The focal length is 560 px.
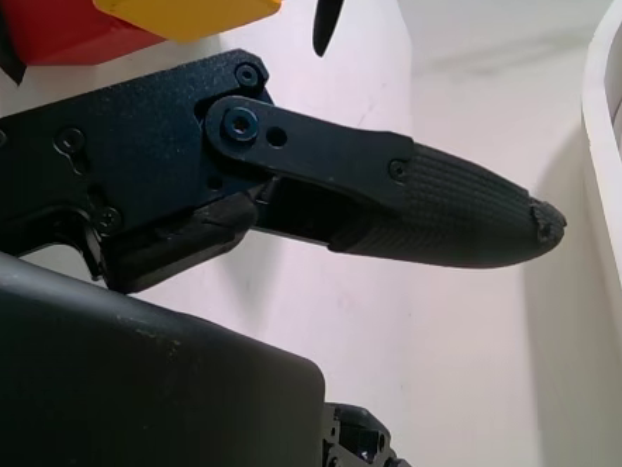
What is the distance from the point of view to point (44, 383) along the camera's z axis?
0.06 metres

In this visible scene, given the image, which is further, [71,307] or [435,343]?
[435,343]

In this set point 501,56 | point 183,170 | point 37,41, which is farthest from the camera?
point 501,56

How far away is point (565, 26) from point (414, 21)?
0.783 feet

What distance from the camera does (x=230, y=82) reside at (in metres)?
0.09

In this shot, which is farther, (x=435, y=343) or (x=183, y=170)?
(x=435, y=343)

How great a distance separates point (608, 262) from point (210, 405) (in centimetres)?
64.2

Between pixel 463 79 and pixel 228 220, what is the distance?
88.3 cm

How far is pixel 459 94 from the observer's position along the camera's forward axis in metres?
0.89

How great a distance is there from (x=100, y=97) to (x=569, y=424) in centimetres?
67.7

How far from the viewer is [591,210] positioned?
68.5cm

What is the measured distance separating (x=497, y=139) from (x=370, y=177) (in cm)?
79.4

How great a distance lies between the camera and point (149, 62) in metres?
0.28

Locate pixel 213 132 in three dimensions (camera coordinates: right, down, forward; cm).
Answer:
(-1.5, -1.6, 8.5)

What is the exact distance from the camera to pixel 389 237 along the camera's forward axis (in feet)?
0.32

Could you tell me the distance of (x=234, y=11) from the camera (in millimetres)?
193

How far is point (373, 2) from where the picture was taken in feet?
2.21

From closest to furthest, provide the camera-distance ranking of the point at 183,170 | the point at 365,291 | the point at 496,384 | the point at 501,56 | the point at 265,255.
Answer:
1. the point at 183,170
2. the point at 265,255
3. the point at 365,291
4. the point at 496,384
5. the point at 501,56

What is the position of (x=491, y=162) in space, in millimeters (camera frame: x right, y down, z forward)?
(261, -103, 816)

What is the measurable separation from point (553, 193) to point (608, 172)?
152mm

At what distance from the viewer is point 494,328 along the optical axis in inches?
27.42

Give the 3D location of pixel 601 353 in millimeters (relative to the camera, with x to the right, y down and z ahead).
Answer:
(332, 138, 651)

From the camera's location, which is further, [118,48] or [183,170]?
[118,48]
